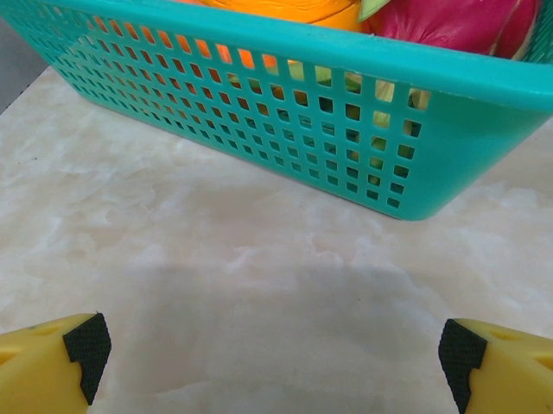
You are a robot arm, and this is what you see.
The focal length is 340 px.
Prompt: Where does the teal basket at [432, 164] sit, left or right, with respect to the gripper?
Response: Right, as far as I can tell.

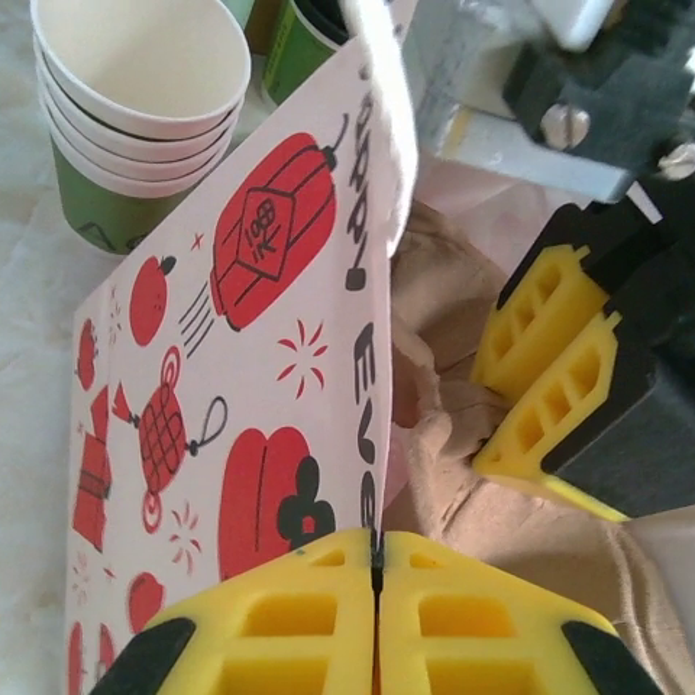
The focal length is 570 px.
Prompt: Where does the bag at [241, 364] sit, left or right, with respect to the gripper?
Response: Left, as far as I can tell.

